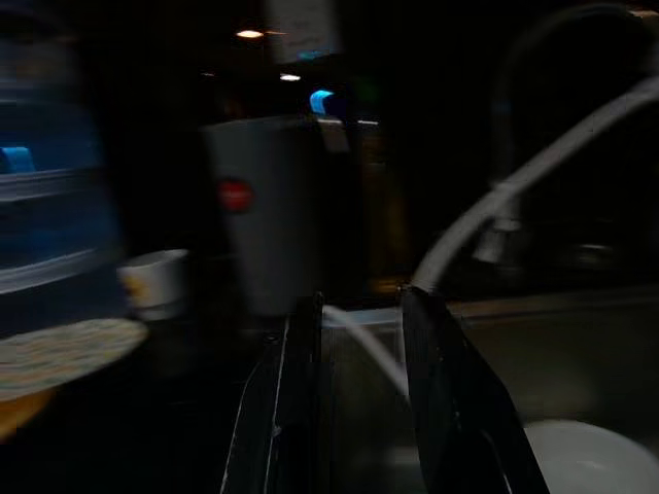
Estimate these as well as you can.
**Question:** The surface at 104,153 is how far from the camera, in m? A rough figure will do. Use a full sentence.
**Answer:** The surface at 104,153 appears at a camera distance of 0.61 m.

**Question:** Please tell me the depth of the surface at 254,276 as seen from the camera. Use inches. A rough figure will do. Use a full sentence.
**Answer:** Along the camera's viewing axis, the surface at 254,276 is 20 in out.

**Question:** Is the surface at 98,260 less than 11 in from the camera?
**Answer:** no

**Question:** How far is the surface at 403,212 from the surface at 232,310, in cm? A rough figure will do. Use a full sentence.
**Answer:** The distance from the surface at 403,212 to the surface at 232,310 is 26 cm.

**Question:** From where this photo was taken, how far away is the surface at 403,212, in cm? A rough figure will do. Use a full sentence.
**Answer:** From the viewpoint of this photo, the surface at 403,212 is 54 cm away.

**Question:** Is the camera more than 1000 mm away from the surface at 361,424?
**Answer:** no

